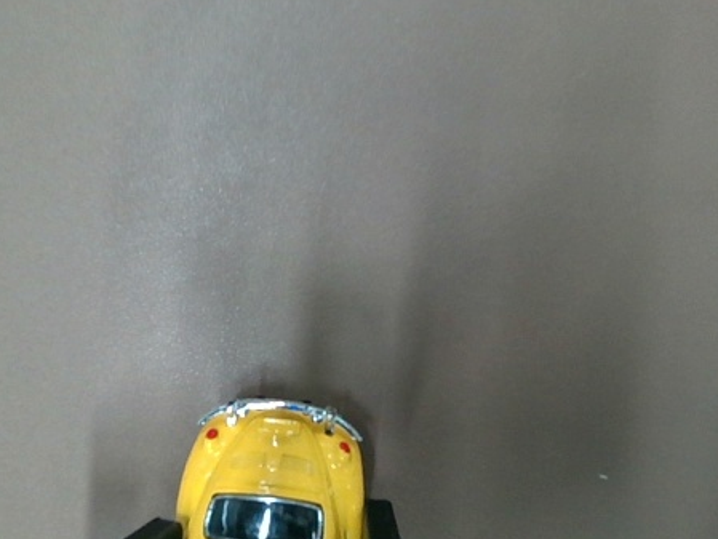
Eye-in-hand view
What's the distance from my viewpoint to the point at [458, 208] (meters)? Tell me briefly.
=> The estimated depth of the point at [458, 208] from the camera is 0.183 meters.
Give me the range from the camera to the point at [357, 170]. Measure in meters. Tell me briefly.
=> The distance between the lens and the point at [357, 170] is 0.181 meters.
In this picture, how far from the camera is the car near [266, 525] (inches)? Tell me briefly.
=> The car near [266, 525] has a depth from the camera of 5.1 inches.
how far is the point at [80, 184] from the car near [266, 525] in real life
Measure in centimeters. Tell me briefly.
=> Going straight from the car near [266, 525] to the point at [80, 184] covers 11.0 centimeters.
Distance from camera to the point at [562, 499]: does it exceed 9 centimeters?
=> Yes
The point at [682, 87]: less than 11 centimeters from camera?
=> No
